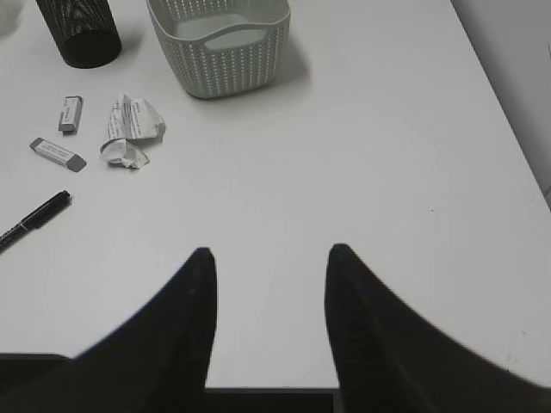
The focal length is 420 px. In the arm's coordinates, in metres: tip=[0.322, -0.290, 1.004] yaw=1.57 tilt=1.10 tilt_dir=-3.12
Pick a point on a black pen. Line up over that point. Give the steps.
Black pen: at (40, 215)
Spot straight below the gripper: below the image
Offset right in the image ≈ -0.222 m
Offset up in the image ≈ 0.179 m
Image right, in the arm's axes = (cos(yaw), sin(yaw)) = (cos(1.57), sin(1.57)) = (0.001, 1.000)
Image up, in the arm's axes = (-sin(yaw), cos(yaw)) = (-1.000, 0.001)
Move = offset right · image right + offset up · image up = -0.222 · (0.001, 1.000) + 0.179 · (-1.000, 0.001) = (-0.179, -0.222) m
New position = tip + move = (0.322, -0.290) + (-0.179, -0.222) = (0.143, -0.512) m
Distance to move = √((-0.179)² + (-0.222)²) = 0.285 m
Lined up to begin with (within 0.02 m)? 0.285 ≥ 0.02, so no
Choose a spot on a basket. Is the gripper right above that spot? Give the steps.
Basket: at (222, 46)
Spot straight below the gripper: below the image
Offset right in the image ≈ -0.057 m
Offset up in the image ≈ 0.376 m
Image right, in the arm's axes = (cos(yaw), sin(yaw)) = (cos(1.57), sin(1.57)) = (0.001, 1.000)
Image up, in the arm's axes = (-sin(yaw), cos(yaw)) = (-1.000, 0.001)
Move = offset right · image right + offset up · image up = -0.057 · (0.001, 1.000) + 0.376 · (-1.000, 0.001) = (-0.376, -0.057) m
New position = tip + move = (0.322, -0.290) + (-0.376, -0.057) = (-0.054, -0.347) m
Distance to move = √((-0.376)² + (-0.057)²) = 0.380 m
Lined up (within 0.02 m)? 0.380 ≥ 0.02, so no
